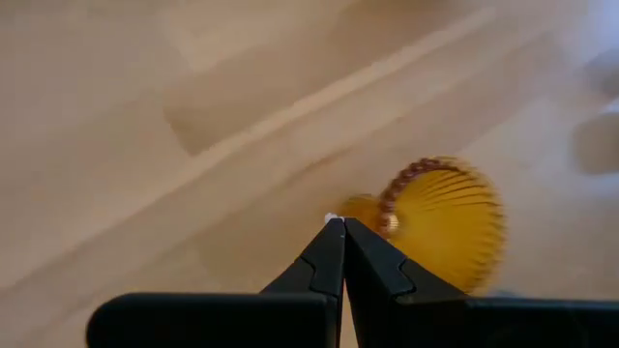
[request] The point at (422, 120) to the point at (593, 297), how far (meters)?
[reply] 0.230
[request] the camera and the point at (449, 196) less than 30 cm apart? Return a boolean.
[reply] true
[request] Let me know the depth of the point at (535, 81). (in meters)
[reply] 0.283
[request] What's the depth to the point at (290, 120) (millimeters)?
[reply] 218
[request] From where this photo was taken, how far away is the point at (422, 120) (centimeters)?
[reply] 24.7
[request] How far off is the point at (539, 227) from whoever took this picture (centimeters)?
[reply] 27.0
